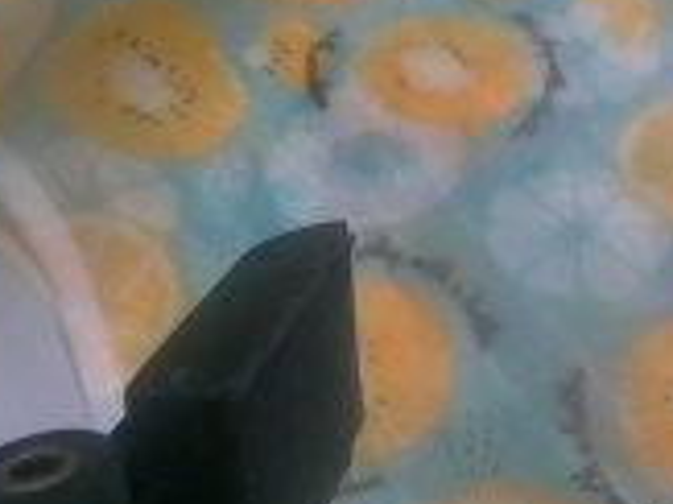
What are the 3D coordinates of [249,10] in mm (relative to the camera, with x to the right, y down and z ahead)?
(-22, -64, 248)

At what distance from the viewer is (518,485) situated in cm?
15.5

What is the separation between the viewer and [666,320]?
17.5cm

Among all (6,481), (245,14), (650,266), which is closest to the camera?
(6,481)

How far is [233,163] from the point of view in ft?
0.725

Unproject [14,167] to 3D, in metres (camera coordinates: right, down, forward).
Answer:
(-0.069, -0.019, 0.220)

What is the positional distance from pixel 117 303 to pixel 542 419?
0.299 feet

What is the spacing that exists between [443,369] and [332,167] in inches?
2.46

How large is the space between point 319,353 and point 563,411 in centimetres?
8.6

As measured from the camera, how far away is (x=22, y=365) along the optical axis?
200mm

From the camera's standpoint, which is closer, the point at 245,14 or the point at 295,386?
the point at 295,386

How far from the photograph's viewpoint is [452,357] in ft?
0.584

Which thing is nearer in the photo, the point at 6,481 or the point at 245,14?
the point at 6,481

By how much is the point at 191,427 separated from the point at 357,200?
0.139 meters

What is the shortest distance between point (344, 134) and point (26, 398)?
0.088m

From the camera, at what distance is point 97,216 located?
21.3 cm

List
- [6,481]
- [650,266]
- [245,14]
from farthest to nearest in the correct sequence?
[245,14], [650,266], [6,481]

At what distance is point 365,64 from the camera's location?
237mm

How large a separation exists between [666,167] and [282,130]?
9.3 cm

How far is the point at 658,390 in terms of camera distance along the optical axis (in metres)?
0.165

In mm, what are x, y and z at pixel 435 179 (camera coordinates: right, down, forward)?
(23, -17, 210)

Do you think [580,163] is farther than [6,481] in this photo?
Yes

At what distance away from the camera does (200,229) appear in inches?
8.28
